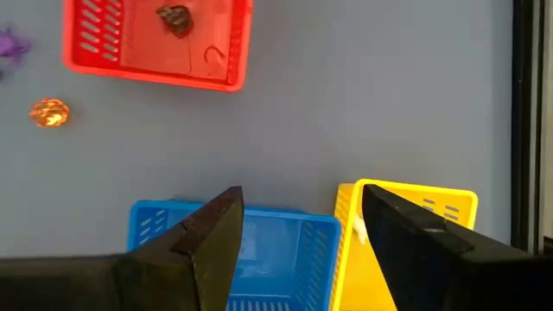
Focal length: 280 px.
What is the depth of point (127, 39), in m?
0.23
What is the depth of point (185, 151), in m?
0.24
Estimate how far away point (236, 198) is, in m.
0.09
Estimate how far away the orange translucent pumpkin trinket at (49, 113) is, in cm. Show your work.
Actual size ≈ 2.2 cm
Edge pixels: (49, 98), (49, 126)
Apparent size = 126 − 98 = 28 px
Distance = focal length × actual size / apparent size = 280 × 2.2 / 28 = 22.0 cm
